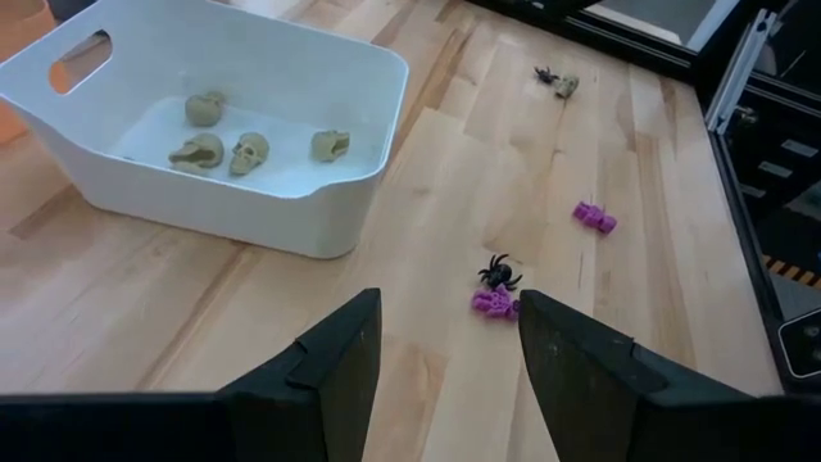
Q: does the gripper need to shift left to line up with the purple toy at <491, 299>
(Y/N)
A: N.
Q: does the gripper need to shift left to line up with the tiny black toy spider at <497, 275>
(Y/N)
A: N.
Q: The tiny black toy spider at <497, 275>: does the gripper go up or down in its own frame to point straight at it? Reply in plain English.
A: Shift down.
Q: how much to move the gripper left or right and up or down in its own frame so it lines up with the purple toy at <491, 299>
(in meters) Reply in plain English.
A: The gripper should go 0.039m right and 0.075m down.
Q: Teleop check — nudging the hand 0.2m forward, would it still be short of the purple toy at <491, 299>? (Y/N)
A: N.
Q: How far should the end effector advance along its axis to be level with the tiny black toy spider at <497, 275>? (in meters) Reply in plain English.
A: Looks like 0.162m.
